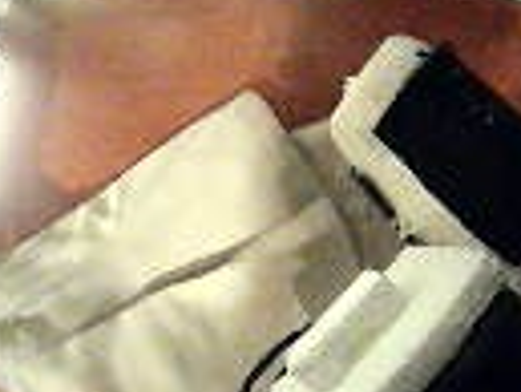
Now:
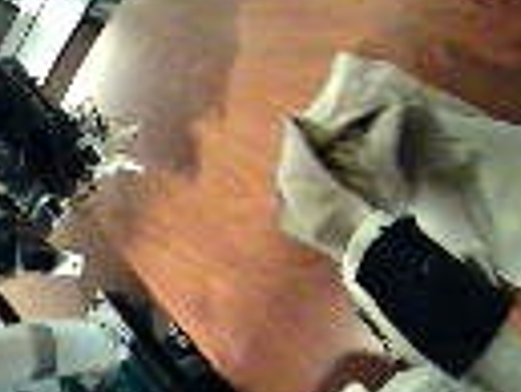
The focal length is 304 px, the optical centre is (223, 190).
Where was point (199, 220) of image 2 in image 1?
hidden
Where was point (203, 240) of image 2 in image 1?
out of view
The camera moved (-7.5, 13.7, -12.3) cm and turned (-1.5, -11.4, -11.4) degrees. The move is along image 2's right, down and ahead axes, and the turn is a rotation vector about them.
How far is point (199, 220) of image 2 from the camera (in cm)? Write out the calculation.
In image 1: hidden, so can't triangulate
Depth: about 42.1 cm
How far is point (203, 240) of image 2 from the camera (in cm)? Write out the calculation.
In image 1: out of view, so can't triangulate
Depth: about 41.0 cm
